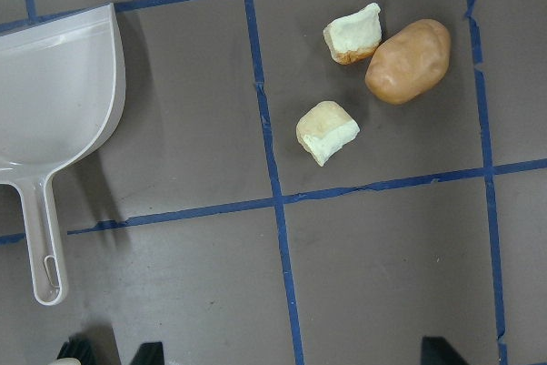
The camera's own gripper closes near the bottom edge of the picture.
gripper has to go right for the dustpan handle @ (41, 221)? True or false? False
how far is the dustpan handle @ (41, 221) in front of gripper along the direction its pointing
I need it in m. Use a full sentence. Along where the gripper points, the separation between its tips and the dustpan handle @ (41, 221) is 0.264 m.
